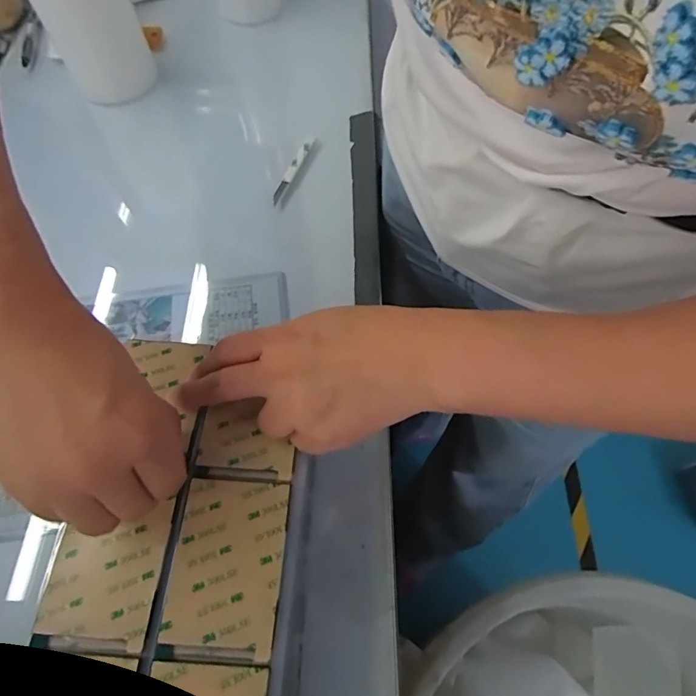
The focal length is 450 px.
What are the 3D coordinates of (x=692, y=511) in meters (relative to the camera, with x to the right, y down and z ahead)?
(0.796, 0.377, 1.053)

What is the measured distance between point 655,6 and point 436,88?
0.15m

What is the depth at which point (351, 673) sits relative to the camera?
1.008 ft

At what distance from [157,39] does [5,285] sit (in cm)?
59.3

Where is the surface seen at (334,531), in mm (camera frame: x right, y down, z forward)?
(-11, 143, 355)

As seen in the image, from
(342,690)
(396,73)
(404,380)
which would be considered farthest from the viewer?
(396,73)

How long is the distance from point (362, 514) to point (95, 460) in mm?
216

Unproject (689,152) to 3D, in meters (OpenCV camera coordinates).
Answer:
(0.110, -0.063, 0.146)

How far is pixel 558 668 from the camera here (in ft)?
2.05

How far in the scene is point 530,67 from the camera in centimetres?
15.0

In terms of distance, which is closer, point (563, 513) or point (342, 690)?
point (342, 690)

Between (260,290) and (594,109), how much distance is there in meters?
0.34

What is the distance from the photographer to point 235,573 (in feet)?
0.84

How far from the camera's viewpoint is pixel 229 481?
27.8cm

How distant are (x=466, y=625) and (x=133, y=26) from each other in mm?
784

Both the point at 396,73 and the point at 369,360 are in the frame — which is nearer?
the point at 369,360

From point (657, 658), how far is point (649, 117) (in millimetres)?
720

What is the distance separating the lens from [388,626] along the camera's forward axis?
316mm

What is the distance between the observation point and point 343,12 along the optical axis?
73.3 centimetres

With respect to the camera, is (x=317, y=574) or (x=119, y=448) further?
(x=317, y=574)

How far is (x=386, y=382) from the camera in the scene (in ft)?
0.79

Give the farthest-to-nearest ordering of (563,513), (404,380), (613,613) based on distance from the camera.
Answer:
(563,513) → (613,613) → (404,380)

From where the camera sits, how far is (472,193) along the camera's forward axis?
0.929 ft
